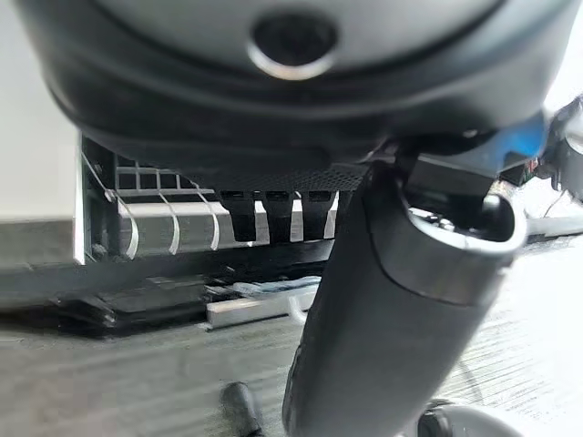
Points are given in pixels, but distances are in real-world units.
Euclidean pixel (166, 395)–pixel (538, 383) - 107.6 cm
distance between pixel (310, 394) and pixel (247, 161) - 7.3 cm
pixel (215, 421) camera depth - 61.1 cm
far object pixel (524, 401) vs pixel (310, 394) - pixel (524, 401)
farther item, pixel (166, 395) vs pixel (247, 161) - pixel (166, 395)
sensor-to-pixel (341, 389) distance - 8.0 cm
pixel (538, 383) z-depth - 86.1 cm
